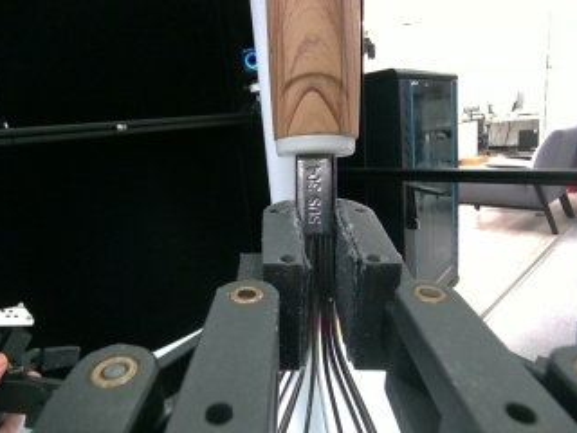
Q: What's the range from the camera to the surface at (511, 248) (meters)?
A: 2.74 meters.
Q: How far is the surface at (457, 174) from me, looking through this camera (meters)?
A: 1.16 meters.
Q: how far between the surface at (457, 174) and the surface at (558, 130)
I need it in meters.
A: 2.40 meters.
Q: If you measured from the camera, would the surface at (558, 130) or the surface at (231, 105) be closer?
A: The surface at (231, 105).
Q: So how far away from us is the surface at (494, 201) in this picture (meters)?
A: 3.09 meters.
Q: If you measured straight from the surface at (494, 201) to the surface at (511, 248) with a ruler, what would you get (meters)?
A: 0.49 meters.
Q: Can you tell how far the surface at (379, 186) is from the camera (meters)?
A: 1.55 meters.
